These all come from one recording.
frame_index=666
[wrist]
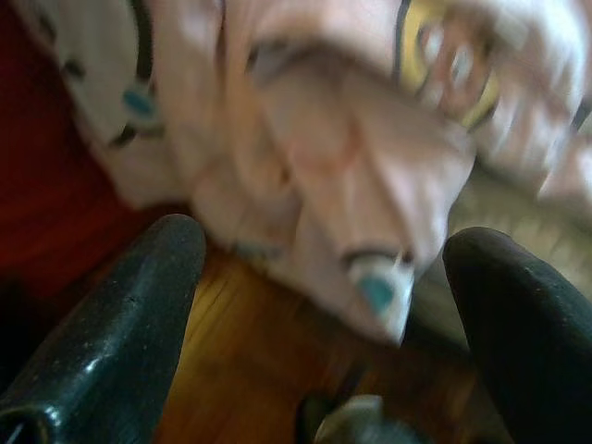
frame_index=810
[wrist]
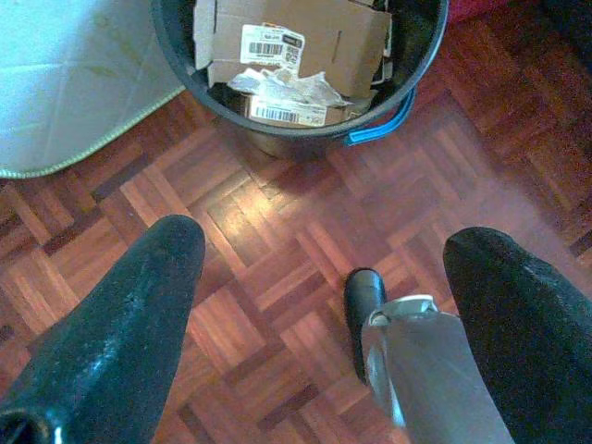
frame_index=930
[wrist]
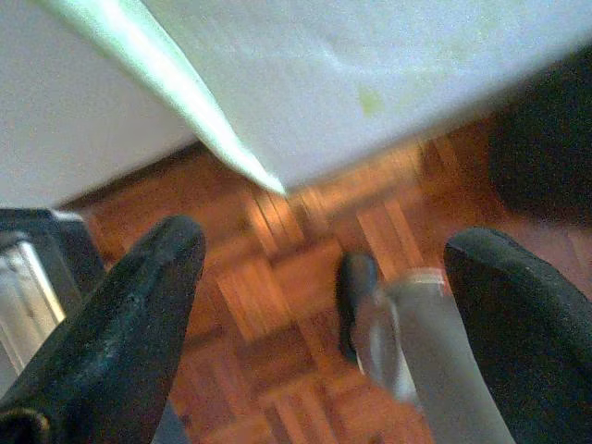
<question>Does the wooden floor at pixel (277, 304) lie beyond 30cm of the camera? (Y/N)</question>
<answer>Y.</answer>
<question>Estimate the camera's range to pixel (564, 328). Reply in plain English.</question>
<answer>The picture puts pixel (564, 328) at a depth of 6.0cm.</answer>
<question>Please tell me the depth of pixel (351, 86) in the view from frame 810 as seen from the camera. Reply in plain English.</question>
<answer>Relative to the camera, pixel (351, 86) in the view from frame 810 sits at a depth of 47.0cm.</answer>
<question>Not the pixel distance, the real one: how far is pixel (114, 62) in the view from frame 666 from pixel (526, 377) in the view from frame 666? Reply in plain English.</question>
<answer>As the crow flies, pixel (114, 62) in the view from frame 666 to pixel (526, 377) in the view from frame 666 is 31.6cm.</answer>
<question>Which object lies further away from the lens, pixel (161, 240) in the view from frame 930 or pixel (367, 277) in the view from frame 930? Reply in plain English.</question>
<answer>Out of pixel (161, 240) in the view from frame 930 and pixel (367, 277) in the view from frame 930, the one further from the camera is pixel (367, 277) in the view from frame 930.</answer>
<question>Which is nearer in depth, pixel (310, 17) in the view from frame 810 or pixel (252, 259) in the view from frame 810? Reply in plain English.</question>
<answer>Between pixel (310, 17) in the view from frame 810 and pixel (252, 259) in the view from frame 810, the one that comes first in depth is pixel (310, 17) in the view from frame 810.</answer>
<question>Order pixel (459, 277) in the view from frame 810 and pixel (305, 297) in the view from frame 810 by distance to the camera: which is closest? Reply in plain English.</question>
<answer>Looking at pixel (459, 277) in the view from frame 810 and pixel (305, 297) in the view from frame 810, the camera sits closer to pixel (459, 277) in the view from frame 810.</answer>
